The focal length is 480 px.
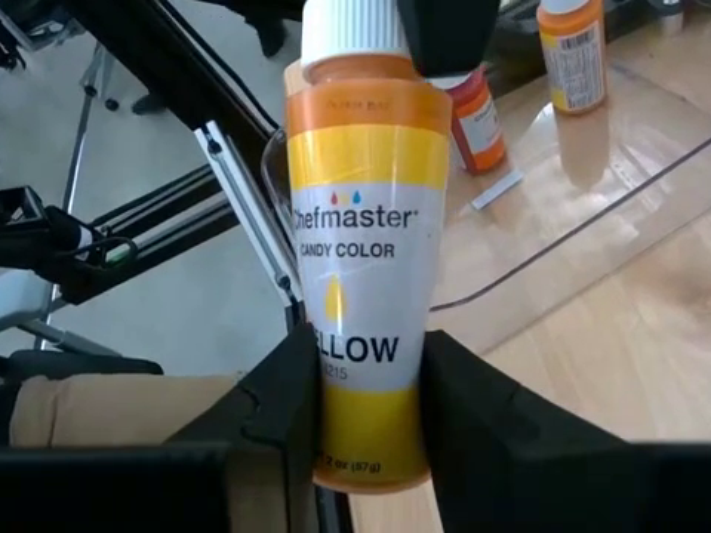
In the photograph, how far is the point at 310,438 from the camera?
83mm

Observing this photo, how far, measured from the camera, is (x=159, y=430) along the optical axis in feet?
1.82

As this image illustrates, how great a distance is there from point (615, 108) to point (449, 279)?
0.16 meters

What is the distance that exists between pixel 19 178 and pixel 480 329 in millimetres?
3324

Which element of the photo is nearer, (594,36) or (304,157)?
(304,157)

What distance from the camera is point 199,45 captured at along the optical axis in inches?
12.76

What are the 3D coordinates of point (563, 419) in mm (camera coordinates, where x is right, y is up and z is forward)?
(28, -21, 66)

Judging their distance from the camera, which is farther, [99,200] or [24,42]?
[24,42]

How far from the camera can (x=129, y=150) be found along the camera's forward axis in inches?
91.72

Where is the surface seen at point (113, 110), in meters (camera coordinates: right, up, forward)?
(-1.369, 0.884, 2.618)

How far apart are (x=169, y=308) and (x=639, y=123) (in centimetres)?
161.0

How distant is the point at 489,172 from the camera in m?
0.35

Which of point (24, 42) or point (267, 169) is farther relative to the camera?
point (24, 42)

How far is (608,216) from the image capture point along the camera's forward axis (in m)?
0.30

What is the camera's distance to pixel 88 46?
3216 mm

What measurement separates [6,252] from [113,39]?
9.65 inches

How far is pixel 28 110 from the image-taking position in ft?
10.58

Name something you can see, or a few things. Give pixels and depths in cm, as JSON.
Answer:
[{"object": "yellow food-colour bottle", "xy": [362, 253], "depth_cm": 8.6}]
